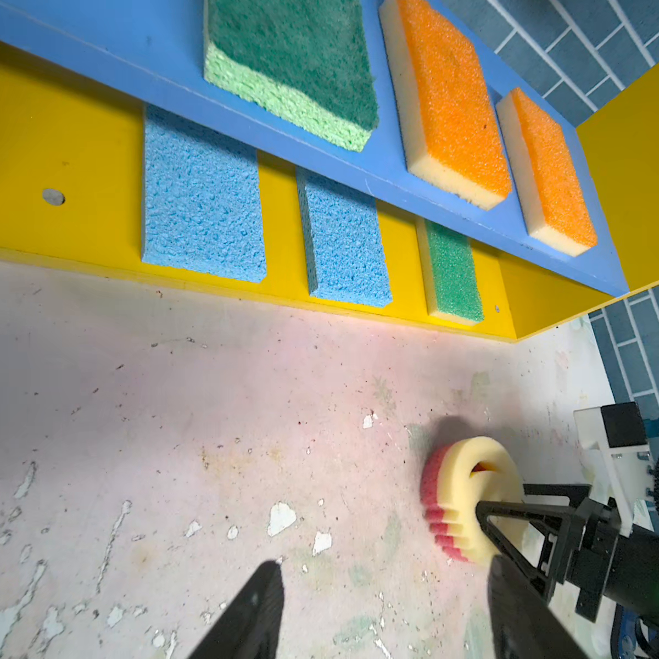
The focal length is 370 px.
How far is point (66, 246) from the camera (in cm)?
21.1
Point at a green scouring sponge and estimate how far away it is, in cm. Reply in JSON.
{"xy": [284, 49], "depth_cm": 14.2}
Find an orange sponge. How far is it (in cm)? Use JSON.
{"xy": [558, 223], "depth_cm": 26.9}
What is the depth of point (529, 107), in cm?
29.7
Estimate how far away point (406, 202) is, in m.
0.206
